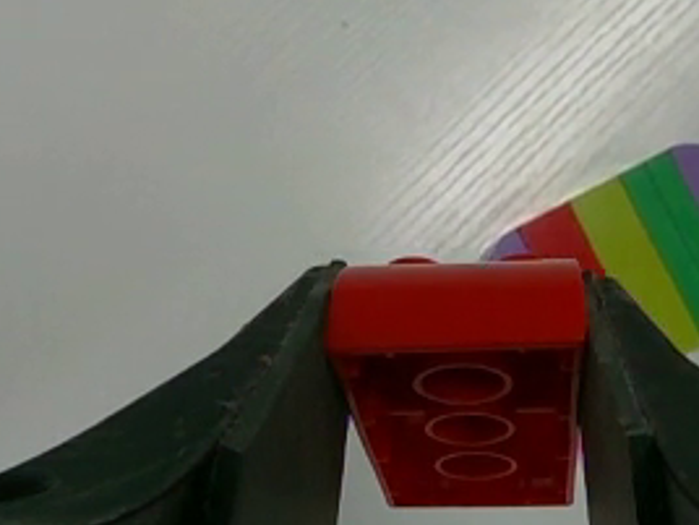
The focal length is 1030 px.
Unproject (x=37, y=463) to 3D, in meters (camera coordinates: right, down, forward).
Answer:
(-0.024, 0.016, 0.087)

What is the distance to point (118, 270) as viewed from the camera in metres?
0.367

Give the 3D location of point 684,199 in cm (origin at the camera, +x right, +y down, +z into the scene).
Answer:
(11.1, -2.0, 32.9)

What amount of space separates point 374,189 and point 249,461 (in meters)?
0.279

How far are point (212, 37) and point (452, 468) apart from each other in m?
0.245

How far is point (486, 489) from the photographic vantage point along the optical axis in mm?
167

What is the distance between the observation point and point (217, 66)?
368 millimetres

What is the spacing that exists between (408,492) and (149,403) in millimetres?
79

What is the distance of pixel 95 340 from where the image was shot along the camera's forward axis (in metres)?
0.366

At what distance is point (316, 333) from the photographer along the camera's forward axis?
12.3 centimetres

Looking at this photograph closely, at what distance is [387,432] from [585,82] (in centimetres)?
24.6

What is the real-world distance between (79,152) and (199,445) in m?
0.297

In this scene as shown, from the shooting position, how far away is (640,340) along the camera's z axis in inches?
4.27

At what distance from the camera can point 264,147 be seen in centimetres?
36.7

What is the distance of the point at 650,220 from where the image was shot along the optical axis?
0.329 m

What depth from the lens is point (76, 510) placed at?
7.0 centimetres

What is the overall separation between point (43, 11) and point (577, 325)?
0.983 feet

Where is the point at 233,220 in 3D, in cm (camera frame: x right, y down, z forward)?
(-3.9, -1.5, 36.6)
